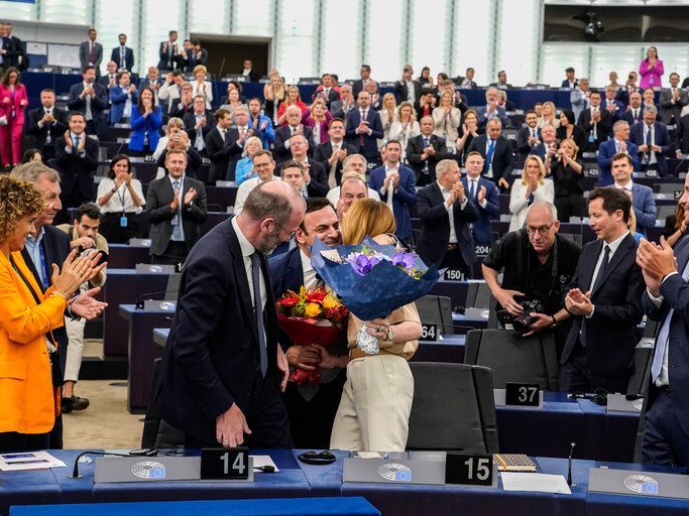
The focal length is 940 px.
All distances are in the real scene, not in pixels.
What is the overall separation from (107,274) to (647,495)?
485cm

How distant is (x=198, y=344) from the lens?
112 inches

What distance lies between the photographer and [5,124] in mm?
12424

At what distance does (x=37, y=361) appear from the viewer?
3.04 m

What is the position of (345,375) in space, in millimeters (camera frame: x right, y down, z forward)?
(4, 432, 3459)

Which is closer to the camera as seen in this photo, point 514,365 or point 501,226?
point 514,365

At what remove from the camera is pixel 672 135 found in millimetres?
14680

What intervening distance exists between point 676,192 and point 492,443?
7804mm

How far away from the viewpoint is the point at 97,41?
21.7m

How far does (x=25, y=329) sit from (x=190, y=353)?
535 millimetres

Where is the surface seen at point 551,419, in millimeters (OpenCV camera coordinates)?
(805, 630, 3653)

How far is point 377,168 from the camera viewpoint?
28.0ft

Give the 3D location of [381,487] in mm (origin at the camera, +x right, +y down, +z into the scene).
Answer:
(103, 633, 2593)

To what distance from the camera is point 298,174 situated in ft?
22.8

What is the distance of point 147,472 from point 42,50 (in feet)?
67.5

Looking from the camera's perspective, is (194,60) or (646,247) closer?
(646,247)

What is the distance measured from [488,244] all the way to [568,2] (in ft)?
53.3

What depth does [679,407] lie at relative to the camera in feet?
9.73

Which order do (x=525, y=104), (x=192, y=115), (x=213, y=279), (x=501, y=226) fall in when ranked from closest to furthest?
(x=213, y=279)
(x=501, y=226)
(x=192, y=115)
(x=525, y=104)

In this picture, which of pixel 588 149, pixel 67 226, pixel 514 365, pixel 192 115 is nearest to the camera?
pixel 514 365

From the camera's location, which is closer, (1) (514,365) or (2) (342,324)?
(2) (342,324)

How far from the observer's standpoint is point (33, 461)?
106 inches

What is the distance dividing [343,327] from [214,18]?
20.4 m
